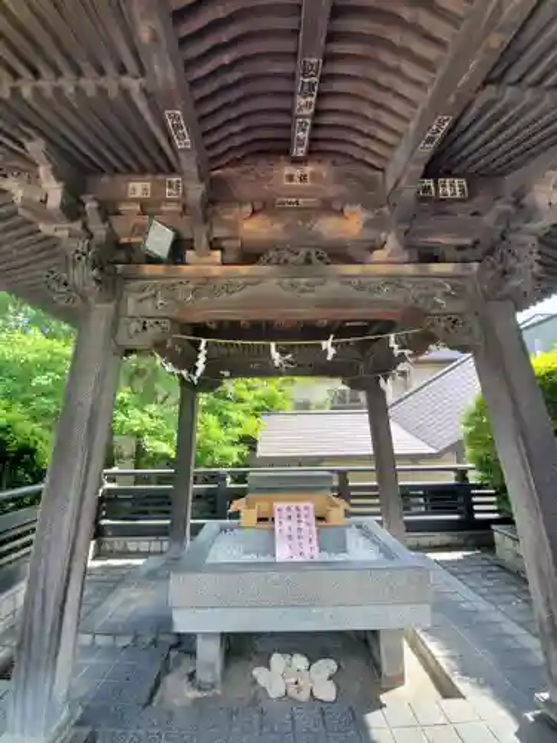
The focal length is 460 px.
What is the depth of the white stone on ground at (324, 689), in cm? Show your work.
Edges: (311, 690), (337, 690)
Actual size ≈ 19.9 cm
Apparent size = 337 - 311 = 26 px
Distance = focal length * actual size / apparent size = 460 * 19.9 / 26 = 352.1 cm
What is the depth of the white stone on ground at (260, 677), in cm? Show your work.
Edges: (262, 666), (262, 688)
Actual size ≈ 18.3 cm
Apparent size = 688 - 666 = 22 px
Distance = focal length * actual size / apparent size = 460 * 18.3 / 22 = 382.6 cm
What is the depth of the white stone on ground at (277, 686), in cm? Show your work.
Edges: (274, 672), (274, 698)
Actual size ≈ 21.2 cm
Apparent size = 698 - 672 = 26 px
Distance = focal length * actual size / apparent size = 460 * 21.2 / 26 = 375.1 cm
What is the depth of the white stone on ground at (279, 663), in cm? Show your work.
Edges: (278, 652), (278, 674)
Actual size ≈ 18.4 cm
Apparent size = 674 - 652 = 22 px
Distance = focal length * actual size / apparent size = 460 * 18.4 / 22 = 384.7 cm
